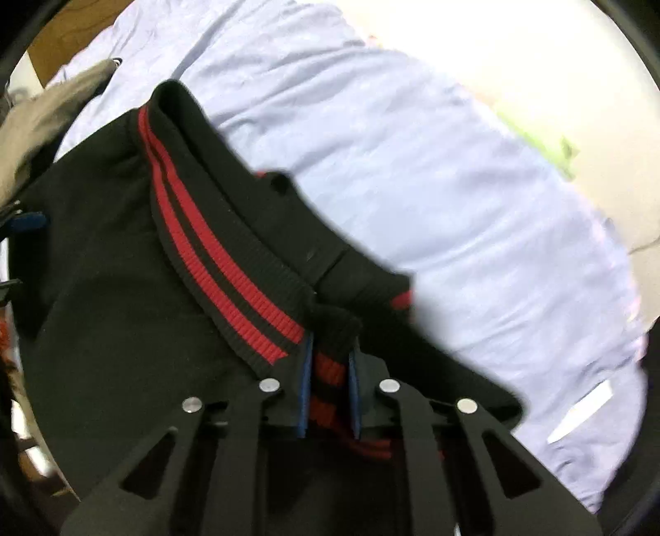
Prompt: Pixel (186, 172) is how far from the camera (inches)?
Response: 6.2 inches.

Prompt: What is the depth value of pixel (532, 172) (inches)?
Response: 9.3 inches.

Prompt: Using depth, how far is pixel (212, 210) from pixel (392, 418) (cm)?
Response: 15.3 centimeters.

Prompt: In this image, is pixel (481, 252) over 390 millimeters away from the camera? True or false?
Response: False.

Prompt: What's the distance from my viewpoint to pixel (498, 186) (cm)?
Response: 22.7 centimeters.

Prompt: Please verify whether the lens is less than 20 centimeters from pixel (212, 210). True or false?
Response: True.

